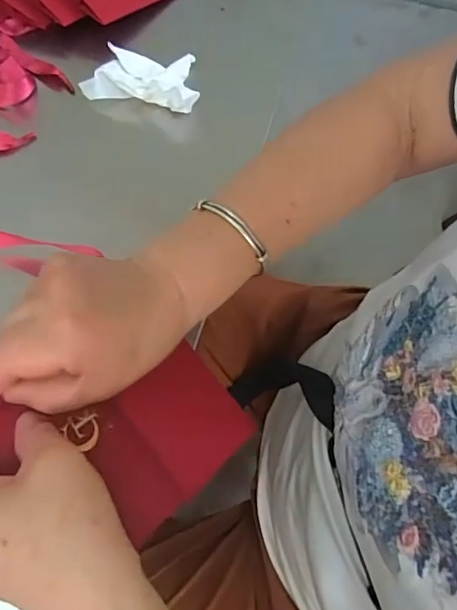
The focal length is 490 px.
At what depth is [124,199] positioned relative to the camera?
477mm

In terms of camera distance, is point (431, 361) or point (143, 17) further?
point (143, 17)

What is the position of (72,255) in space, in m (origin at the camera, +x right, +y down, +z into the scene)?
(-0.089, -0.030, 0.256)

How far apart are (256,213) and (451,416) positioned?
142 millimetres

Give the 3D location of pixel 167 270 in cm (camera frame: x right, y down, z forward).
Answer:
(-3.9, -2.3, 27.5)

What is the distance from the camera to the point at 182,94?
0.406m

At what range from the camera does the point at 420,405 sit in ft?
0.932

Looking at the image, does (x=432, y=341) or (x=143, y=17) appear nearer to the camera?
(x=432, y=341)

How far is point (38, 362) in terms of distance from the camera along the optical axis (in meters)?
0.235

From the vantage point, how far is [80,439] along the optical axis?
0.933 ft

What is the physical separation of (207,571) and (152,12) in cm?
54.1

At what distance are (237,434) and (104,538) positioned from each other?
120 millimetres

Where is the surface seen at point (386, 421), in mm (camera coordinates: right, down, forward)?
(84, 61, 309)

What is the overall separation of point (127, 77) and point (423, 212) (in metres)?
0.378

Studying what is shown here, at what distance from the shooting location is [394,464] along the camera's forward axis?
0.974 feet

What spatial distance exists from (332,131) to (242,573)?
378 mm

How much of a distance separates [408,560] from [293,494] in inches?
5.34

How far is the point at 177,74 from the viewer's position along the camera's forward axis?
43.5 centimetres

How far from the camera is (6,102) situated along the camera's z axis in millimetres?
393

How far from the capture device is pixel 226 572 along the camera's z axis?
18.25 inches
